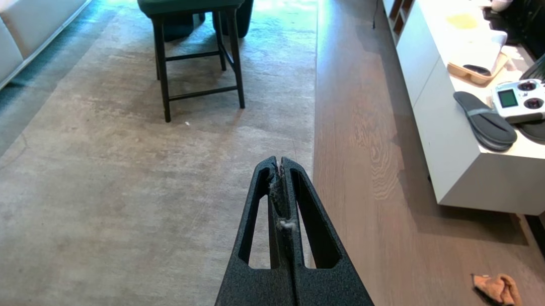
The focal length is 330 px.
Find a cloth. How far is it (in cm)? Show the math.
Position in the image: (499, 291)
Edges: (490, 299), (509, 276)
Size in pixels = √((509 - 490)² + (299 - 276)²) = 30 px
Real size ≈ 10.5 cm
Depth = focal length × real size / size in pixels = 330 × 10.5 / 30 = 115.5 cm
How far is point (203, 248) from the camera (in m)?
1.244
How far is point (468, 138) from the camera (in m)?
1.091
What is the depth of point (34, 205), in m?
1.341
